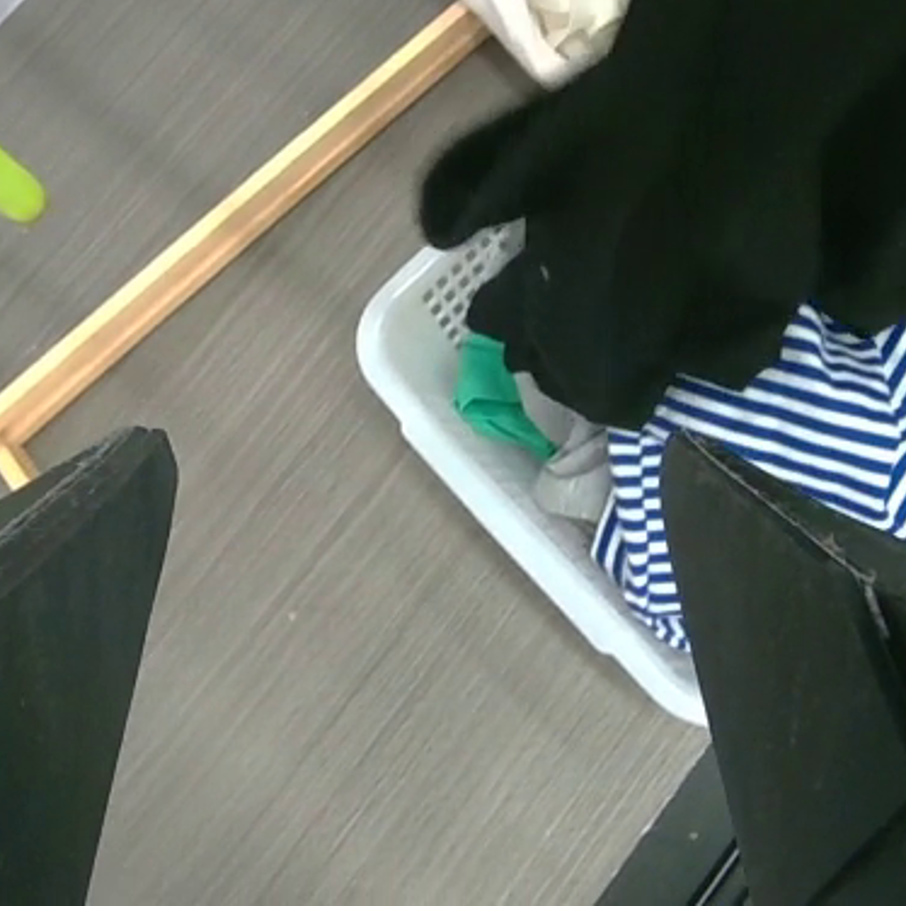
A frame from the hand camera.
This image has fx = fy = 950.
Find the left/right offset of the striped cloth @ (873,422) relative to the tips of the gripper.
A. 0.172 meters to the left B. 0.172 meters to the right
B.
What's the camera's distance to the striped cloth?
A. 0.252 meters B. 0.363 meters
B.
